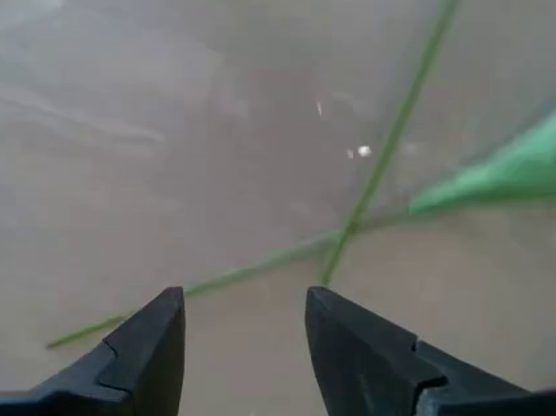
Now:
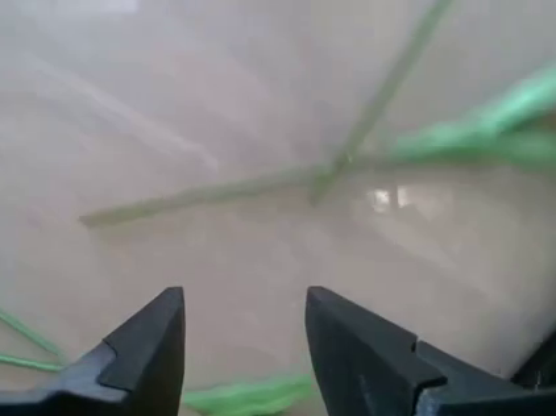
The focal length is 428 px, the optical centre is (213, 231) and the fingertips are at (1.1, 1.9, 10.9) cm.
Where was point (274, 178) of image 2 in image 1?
[269, 257]
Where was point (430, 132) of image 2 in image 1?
[448, 177]
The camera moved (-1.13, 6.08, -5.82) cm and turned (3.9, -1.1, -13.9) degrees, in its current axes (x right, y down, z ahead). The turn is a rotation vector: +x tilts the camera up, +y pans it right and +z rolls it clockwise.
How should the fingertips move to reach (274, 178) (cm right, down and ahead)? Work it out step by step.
Same point in image 1: (269, 257)
Lens distortion: small
Corrected for the turn = (269, 257) rotated by (-3.9, 1.1, 13.9) degrees = (266, 300)
Shift in y = 300 − 178 = 122 px
Pixels from centre = 300 − 231 = 69 px
Depth = (focal length × move down − pixels from centre × move ahead) / shift = (428 × 6.08 − 69 × (-5.82)) / 122 = (2602.24 − (-401.58)) / 122 = 3003.82 / 122 = 24.6 cm
Right of the camera = (x − centre x) × depth / focal length = (274 − 213) × 24.6 / 428 = 3.5 cm
Down from the camera = (y − centre y) × depth / focal length = (178 − 231) × 24.6 / 428 = -3.0 cm
Offset = (right, down, depth) − fingertips = (3.5, -3.0, 24.6) − (1.1, 1.9, 10.9) = (2.4, -4.9, 13.7) cm
If I closed now, would that point be between the fingertips? no
